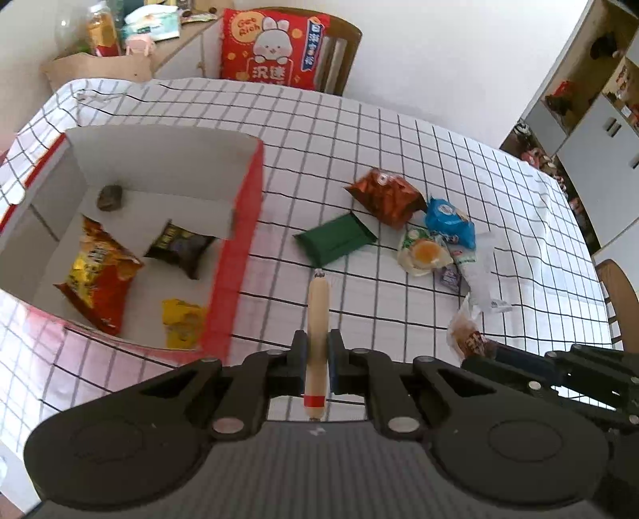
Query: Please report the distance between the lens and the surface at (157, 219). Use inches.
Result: About 13.0 in
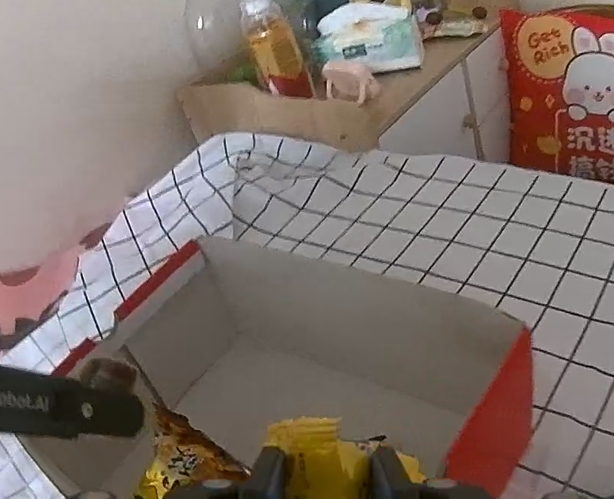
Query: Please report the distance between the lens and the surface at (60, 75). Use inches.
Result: About 28.0 in
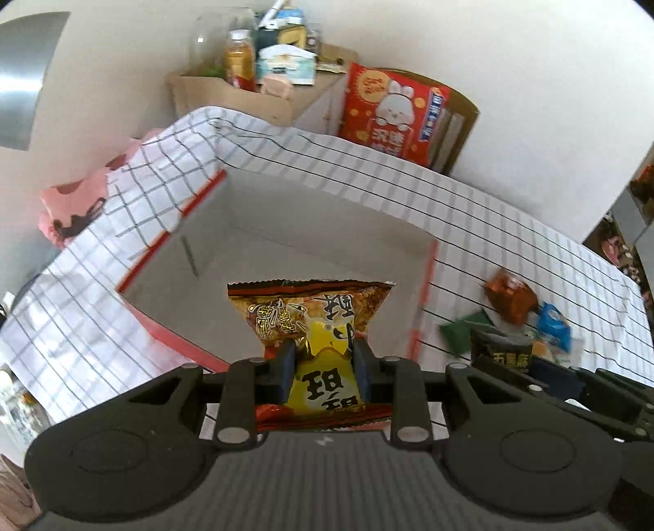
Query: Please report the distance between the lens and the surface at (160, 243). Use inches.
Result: About 11.3 in
